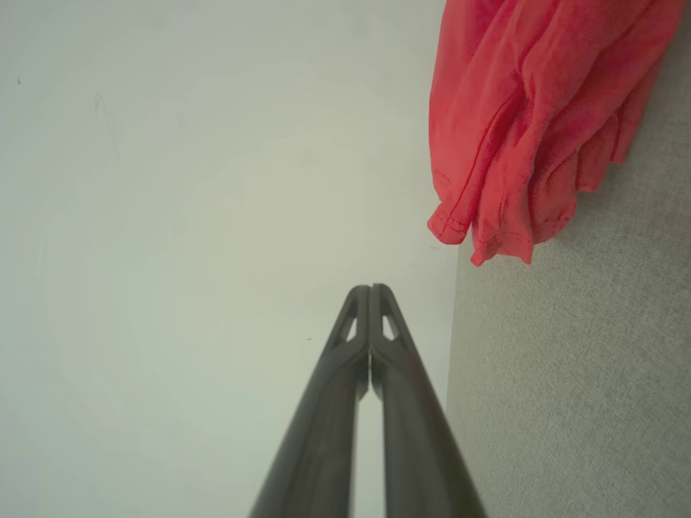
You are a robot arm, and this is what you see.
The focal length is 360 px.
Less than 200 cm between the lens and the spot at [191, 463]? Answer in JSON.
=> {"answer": true}
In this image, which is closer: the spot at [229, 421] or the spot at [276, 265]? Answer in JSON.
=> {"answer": "spot at [276, 265]"}
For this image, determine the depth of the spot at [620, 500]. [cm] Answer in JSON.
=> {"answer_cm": 16}
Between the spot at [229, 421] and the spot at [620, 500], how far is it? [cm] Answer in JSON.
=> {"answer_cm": 79}
